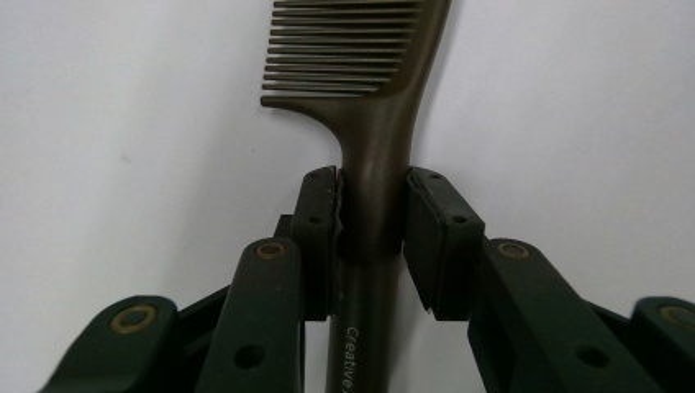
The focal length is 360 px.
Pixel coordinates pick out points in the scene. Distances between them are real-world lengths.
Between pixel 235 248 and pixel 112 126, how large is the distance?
5.6 centimetres

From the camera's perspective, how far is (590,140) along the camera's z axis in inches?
4.02

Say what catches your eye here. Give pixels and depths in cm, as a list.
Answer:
- dark comb (372,148): 8.8 cm

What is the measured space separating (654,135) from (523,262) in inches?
2.79

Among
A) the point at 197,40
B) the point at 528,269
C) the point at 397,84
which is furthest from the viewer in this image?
the point at 197,40

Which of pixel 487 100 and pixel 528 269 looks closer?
pixel 528 269

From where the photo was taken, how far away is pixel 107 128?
0.114 metres

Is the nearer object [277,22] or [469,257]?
[469,257]

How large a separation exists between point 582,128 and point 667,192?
31mm

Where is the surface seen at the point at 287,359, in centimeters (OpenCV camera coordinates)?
(-0.8, 2.1, 4.6)

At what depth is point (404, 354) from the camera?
0.378ft

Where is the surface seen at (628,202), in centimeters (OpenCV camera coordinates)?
(8.2, 0.2, 10.3)

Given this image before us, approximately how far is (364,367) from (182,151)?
84 mm

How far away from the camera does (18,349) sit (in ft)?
0.419

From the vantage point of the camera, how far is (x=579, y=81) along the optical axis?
0.100 m

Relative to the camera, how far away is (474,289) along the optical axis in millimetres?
74

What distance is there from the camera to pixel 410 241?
0.293 feet

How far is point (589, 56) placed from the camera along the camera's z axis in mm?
99
